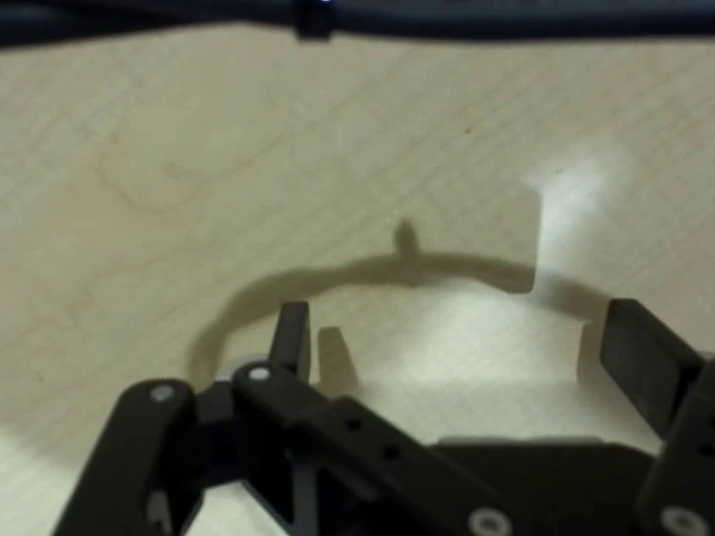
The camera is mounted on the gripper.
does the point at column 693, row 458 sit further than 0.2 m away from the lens No
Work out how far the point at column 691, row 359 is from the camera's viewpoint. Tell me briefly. That's 0.126 m.
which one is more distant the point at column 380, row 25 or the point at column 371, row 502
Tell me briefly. The point at column 380, row 25 is more distant.
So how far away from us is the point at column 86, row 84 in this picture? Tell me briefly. Looks like 0.170 m.
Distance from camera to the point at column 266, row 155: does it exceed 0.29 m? No
